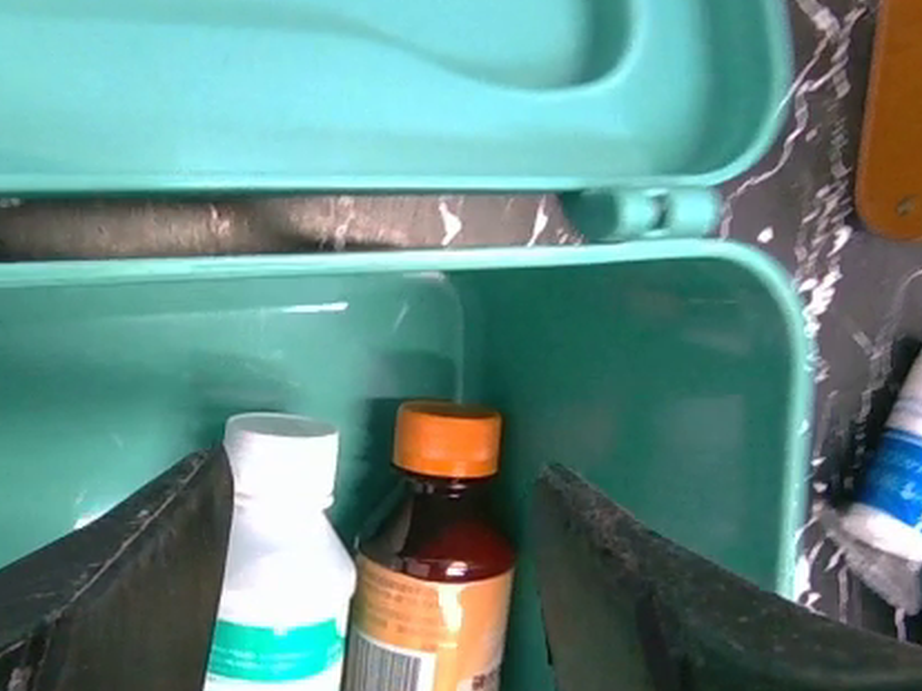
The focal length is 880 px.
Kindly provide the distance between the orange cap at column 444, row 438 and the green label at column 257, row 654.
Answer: 7 centimeters.
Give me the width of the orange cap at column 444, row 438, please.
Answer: 2 centimeters.
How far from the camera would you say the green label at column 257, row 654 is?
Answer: 21 centimeters.
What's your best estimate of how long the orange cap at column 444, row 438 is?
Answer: 3 centimeters.
